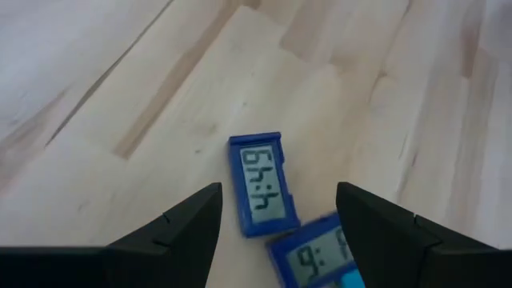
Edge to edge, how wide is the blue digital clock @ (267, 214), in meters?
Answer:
0.032 meters
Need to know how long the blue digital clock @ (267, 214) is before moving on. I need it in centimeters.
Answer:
6.2 centimeters
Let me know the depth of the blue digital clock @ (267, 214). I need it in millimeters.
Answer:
157 millimeters
